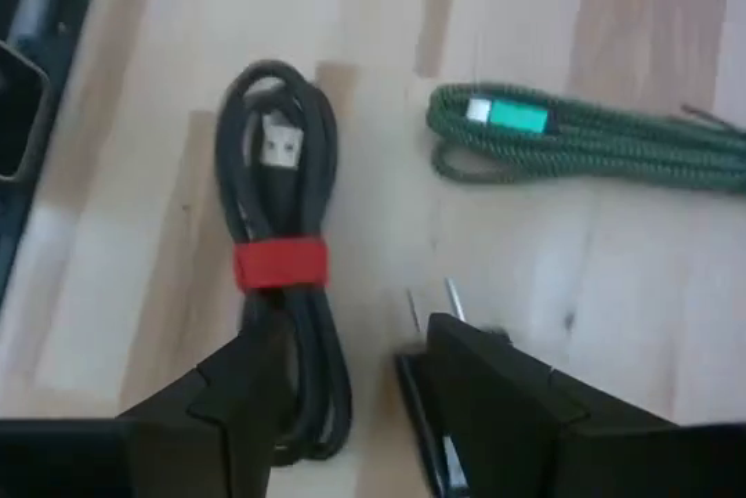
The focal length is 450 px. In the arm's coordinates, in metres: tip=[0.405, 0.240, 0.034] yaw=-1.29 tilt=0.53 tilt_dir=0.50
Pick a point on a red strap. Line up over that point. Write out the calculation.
Red strap: at (282, 262)
Where the gripper would land: (363, 327)
Error right in the image ≈ -0.022 m
Error up in the image ≈ 0.018 m
Image right, in the arm's axes = (cos(yaw), sin(yaw)) = (cos(-1.29), sin(-1.29)) = (0.277, -0.961)
Image up, in the arm's axes = (-sin(yaw), cos(yaw)) = (0.961, 0.277)
Move = error right × image right + error up × image up = -0.022 × (0.277, -0.961) + 0.018 × (0.961, 0.277) = (0.011, 0.026) m
Target = tip + move = (0.405, 0.240) + (0.011, 0.026) = (0.416, 0.266) m
Distance to move = √(0.011² + 0.026²) = 0.028 m
Lined up before the move (within 0.02 m)? 0.028 ≥ 0.02, so no
